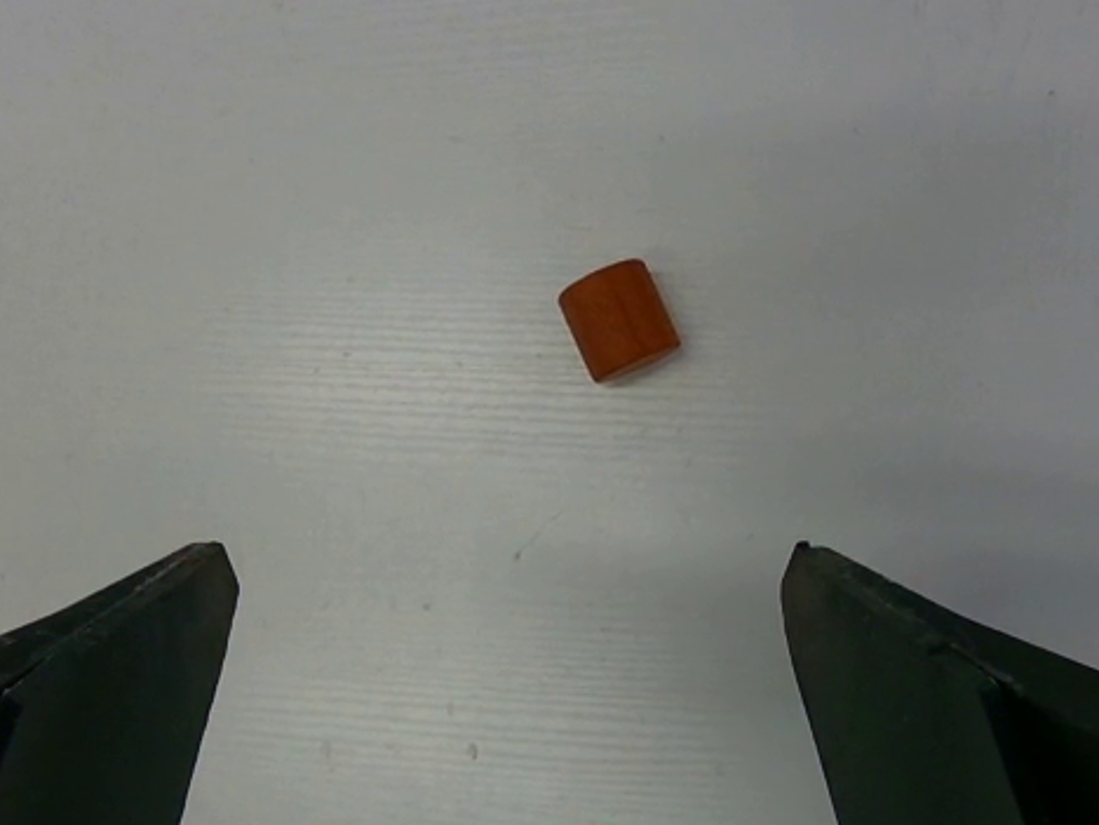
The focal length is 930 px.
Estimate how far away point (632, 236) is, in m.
0.298
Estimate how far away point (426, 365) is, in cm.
31.3
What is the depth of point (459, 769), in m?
0.310
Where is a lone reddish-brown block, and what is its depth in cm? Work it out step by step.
Pixel: (618, 320)
Endpoints: (598, 271), (639, 368)
Span in the image = sqrt((639 - 598)**2 + (368 - 271)**2) = 105 px
Real span ~ 3.1 cm
Depth = focal length * real span / span in the image = 930 * 3.1 / 105 = 27.5 cm
